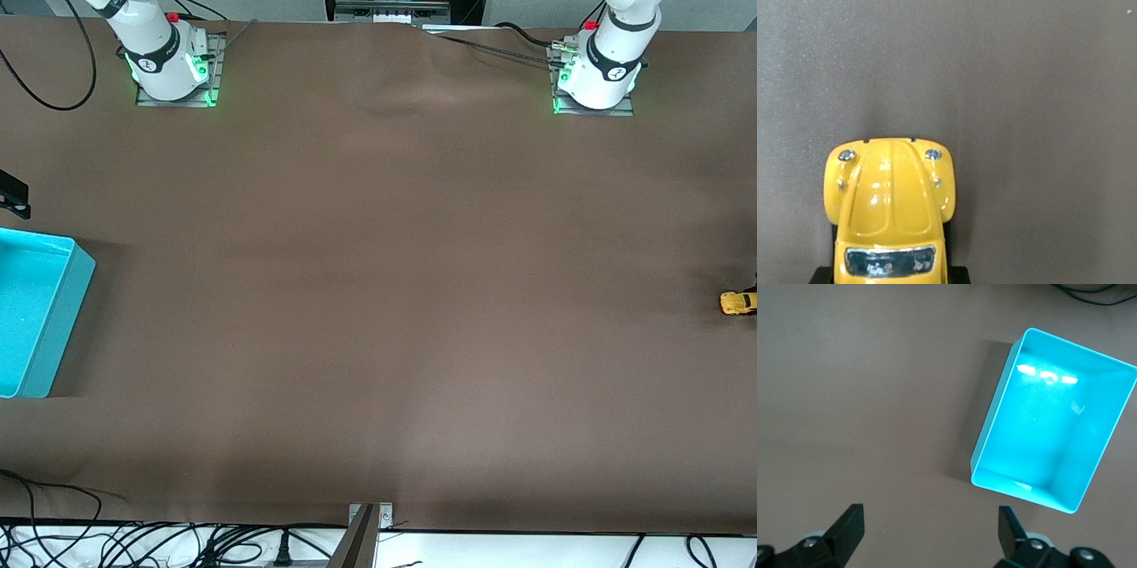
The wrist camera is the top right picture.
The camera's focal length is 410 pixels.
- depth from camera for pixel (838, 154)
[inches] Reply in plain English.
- Relative to the camera, pixel (838, 154) sits at a depth of 5.7 in.
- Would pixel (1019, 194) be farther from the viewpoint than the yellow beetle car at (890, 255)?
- Yes
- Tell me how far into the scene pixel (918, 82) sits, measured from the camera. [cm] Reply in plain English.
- Pixel (918, 82) sits 16.3 cm from the camera.
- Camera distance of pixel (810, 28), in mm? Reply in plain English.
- Pixel (810, 28) has a depth from the camera of 155 mm.
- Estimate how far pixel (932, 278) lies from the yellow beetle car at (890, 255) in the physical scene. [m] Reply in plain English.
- The distance of the yellow beetle car at (890, 255) from pixel (932, 278) is about 0.016 m.
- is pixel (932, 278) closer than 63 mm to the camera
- No
